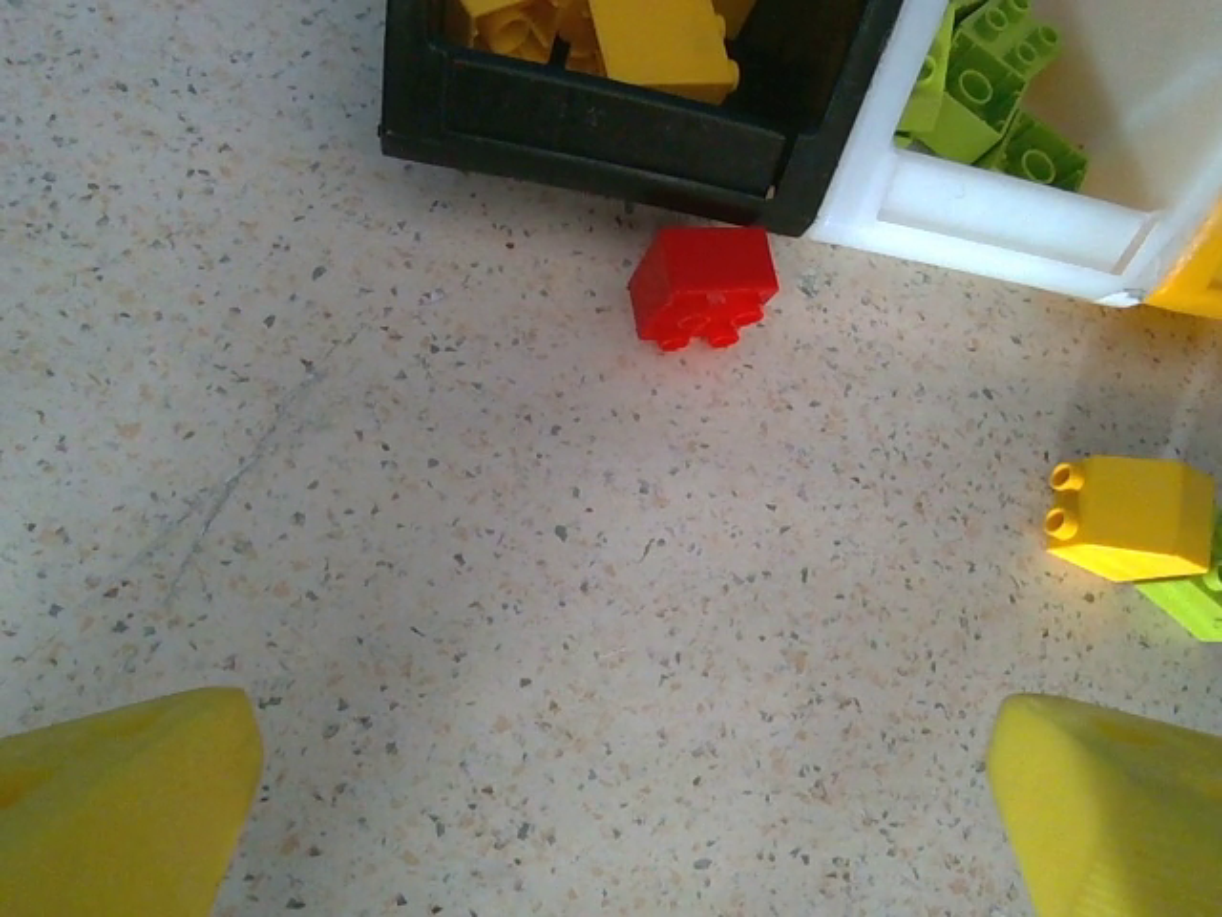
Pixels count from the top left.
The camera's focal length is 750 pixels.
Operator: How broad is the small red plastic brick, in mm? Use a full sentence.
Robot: In reality, the small red plastic brick is 42 mm wide.
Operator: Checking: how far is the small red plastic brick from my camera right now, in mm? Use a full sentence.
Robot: The distance between the lens and the small red plastic brick is 196 mm.
